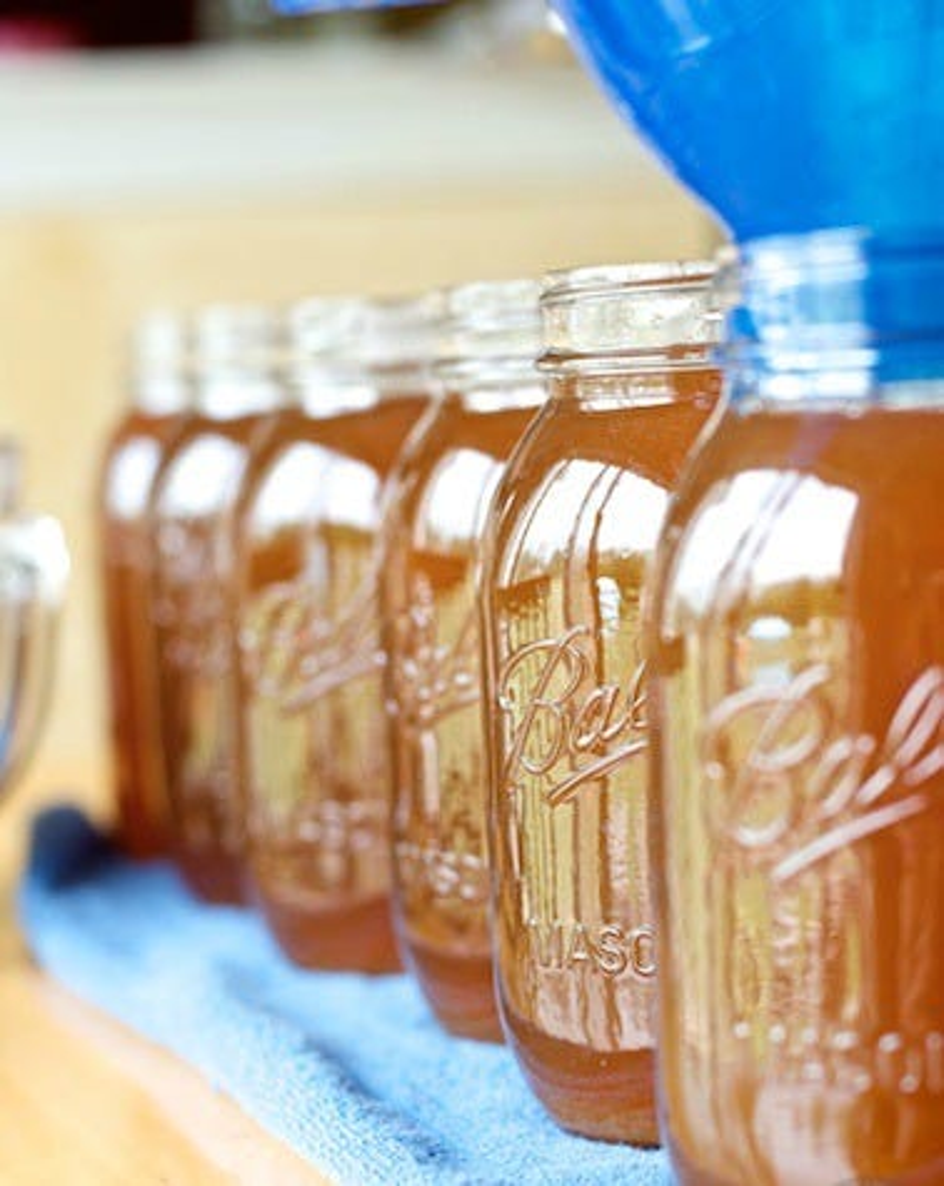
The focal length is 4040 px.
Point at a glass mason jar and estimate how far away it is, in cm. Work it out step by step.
Location: (588, 685)
Endpoints: (565, 1127), (610, 273)
Size in pixels = √((610 − 565)² + (1127 − 273)²) = 855 px
True size ≈ 22.0 cm
Depth = focal length × true size / size in pixels = 4040 × 22.0 / 855 = 104.0 cm
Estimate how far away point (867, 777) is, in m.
0.91
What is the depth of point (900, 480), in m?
0.90
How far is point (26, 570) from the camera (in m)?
1.38
